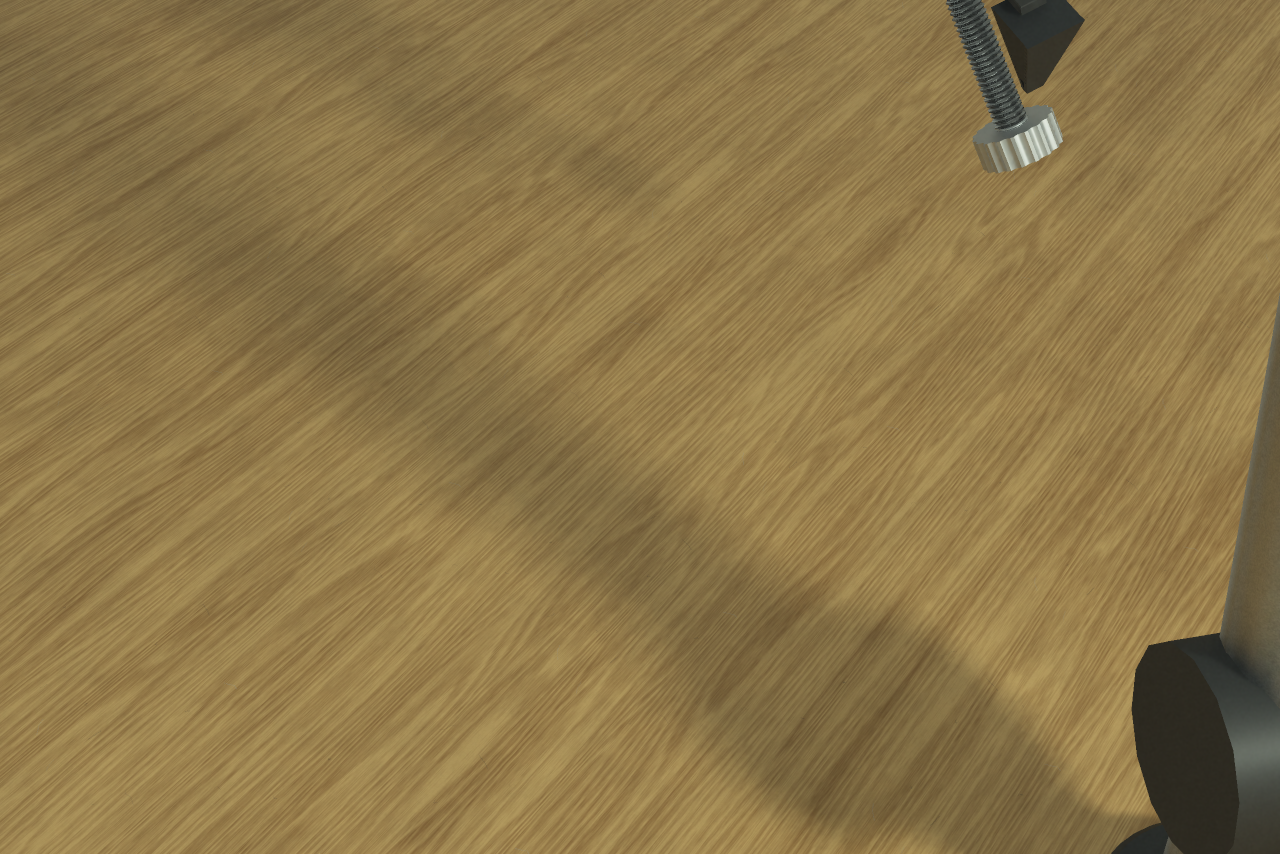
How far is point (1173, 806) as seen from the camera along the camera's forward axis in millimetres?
795

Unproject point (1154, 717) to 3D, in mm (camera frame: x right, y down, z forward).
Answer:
(222, 126, 802)

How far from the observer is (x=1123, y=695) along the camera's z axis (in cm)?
102.6

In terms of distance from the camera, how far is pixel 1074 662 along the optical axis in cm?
104.5

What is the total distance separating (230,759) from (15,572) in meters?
0.21

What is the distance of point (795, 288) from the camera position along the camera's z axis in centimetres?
131.9

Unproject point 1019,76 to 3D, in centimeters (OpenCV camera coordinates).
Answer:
(20.0, -18.5, 97.9)

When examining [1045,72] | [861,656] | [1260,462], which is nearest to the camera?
[1260,462]

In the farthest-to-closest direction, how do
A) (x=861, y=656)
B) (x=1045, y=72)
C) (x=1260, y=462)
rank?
(x=861, y=656) → (x=1045, y=72) → (x=1260, y=462)

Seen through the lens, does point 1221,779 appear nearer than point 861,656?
Yes

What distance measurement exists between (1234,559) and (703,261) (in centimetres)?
64.6

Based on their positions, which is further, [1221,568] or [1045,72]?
[1221,568]

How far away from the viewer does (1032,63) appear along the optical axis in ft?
3.10

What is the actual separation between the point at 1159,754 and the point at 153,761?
1.704ft

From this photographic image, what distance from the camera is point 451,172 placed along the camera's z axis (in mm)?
1434

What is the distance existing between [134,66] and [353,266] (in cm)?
36.2

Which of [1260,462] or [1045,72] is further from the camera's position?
[1045,72]

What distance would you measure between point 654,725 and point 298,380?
381mm

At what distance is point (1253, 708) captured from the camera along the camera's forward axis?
2.430 feet

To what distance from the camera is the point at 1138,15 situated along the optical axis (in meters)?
1.64

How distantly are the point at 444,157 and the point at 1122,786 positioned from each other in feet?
2.43

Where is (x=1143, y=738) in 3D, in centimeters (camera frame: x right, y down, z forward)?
(22.2, 13.7, 81.6)

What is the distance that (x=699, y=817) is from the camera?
0.96m
